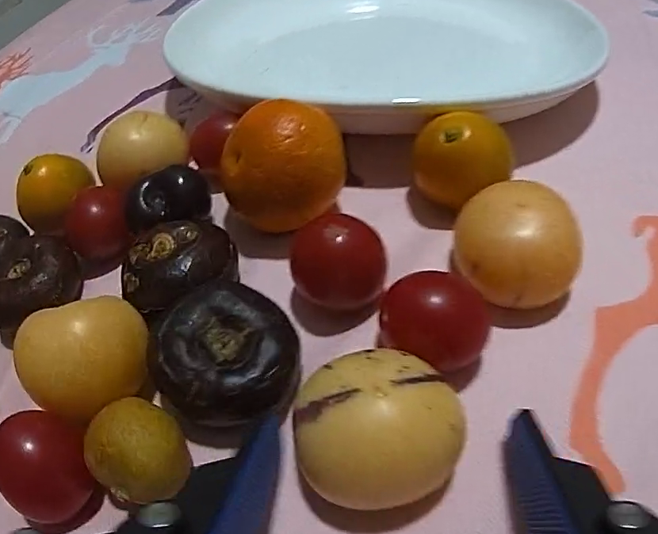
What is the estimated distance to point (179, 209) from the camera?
17.0cm

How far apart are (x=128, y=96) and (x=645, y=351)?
1.032 ft

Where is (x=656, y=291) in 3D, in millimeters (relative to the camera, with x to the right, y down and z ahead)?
(114, 7, 143)

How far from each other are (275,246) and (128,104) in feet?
0.59

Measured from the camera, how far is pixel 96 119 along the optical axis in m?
0.27

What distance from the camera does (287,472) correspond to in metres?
0.12

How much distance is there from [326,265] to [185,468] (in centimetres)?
6.8

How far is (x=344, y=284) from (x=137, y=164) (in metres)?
0.10

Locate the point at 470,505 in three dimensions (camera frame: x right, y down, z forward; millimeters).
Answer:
(34, 59, 107)

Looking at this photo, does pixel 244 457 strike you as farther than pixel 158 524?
Yes

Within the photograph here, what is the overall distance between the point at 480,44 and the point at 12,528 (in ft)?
1.08

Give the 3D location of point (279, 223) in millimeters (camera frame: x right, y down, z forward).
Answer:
(-17, -15, 166)

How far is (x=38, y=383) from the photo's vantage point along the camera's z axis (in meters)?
0.11

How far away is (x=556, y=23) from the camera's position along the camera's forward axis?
266 mm

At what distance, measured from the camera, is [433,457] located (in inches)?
3.81

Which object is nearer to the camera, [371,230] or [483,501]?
[483,501]

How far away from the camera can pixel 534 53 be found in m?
0.26

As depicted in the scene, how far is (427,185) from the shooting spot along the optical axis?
0.17 metres

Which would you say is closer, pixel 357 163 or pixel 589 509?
pixel 589 509

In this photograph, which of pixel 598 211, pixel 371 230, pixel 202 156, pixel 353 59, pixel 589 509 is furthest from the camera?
pixel 353 59

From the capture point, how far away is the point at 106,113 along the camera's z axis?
0.28m

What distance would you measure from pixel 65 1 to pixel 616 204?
1.68 metres

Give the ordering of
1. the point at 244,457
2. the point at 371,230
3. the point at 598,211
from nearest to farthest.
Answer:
1. the point at 244,457
2. the point at 371,230
3. the point at 598,211
